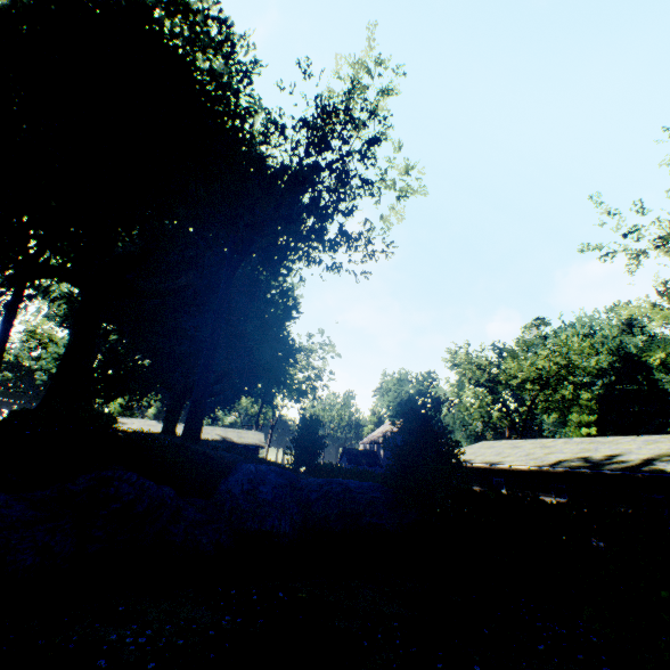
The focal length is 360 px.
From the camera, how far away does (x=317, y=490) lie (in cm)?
1252

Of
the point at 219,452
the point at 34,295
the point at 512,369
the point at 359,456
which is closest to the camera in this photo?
the point at 219,452

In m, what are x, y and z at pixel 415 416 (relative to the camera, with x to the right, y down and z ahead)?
(2.91, 3.00, 13.18)

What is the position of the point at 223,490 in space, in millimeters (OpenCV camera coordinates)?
(-3802, 5343, 12394)

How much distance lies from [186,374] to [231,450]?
80.8ft

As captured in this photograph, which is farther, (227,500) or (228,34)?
(228,34)

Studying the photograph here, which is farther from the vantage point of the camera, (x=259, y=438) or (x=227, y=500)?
(x=259, y=438)

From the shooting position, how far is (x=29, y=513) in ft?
28.4

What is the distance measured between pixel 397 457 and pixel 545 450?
1697cm

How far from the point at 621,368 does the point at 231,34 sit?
231 ft

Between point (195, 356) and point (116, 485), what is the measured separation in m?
29.8

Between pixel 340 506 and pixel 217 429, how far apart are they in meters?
42.9

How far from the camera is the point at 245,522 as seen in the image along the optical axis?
454 inches

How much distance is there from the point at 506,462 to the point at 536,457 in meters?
1.80

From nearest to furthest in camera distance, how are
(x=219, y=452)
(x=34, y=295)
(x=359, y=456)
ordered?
1. (x=219, y=452)
2. (x=34, y=295)
3. (x=359, y=456)

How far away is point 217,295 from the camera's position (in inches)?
1347

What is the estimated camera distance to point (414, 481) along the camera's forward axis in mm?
12278

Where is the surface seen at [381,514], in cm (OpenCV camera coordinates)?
(162, 636, 1272)

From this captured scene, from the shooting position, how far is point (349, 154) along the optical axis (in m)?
20.0

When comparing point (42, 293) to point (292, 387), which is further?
point (292, 387)

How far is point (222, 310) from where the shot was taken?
57.8 feet

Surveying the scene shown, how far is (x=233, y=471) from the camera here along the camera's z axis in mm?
13703

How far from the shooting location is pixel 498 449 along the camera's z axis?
94.5 ft
